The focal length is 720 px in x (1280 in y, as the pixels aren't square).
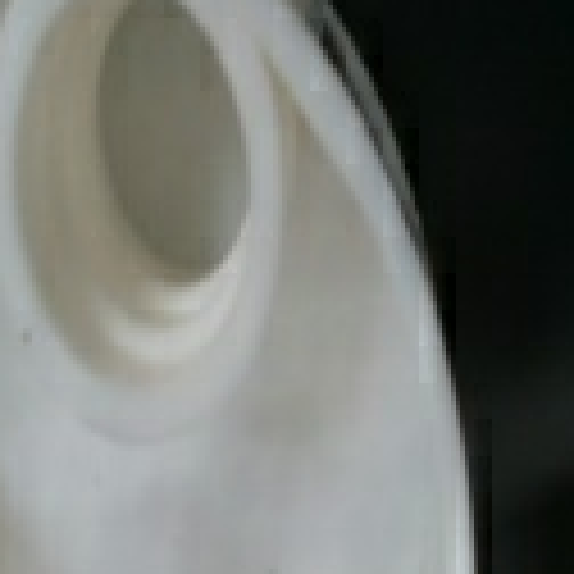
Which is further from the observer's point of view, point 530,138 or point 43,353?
point 530,138

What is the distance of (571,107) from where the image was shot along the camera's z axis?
10.3 cm

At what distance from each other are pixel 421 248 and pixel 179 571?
0.047m

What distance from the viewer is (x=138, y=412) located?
86mm

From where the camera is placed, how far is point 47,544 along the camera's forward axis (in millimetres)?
115

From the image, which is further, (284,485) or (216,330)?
(284,485)

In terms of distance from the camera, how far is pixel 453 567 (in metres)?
0.084

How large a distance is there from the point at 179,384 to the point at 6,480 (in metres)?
0.042

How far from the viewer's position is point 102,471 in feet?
0.369

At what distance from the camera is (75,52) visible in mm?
94

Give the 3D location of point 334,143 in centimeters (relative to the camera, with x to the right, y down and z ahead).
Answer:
(0.5, -0.9, 7.6)

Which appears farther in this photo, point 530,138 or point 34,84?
point 530,138

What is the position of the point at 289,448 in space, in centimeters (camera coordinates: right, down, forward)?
(0.0, 1.4, 10.9)

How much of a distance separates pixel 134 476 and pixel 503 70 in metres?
0.065

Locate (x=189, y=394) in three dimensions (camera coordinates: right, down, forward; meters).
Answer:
(-0.012, 0.007, 0.086)

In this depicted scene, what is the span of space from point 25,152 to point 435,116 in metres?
0.055

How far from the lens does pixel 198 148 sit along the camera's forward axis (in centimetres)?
10.6

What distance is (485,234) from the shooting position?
107 mm

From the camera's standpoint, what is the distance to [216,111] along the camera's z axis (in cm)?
10.5
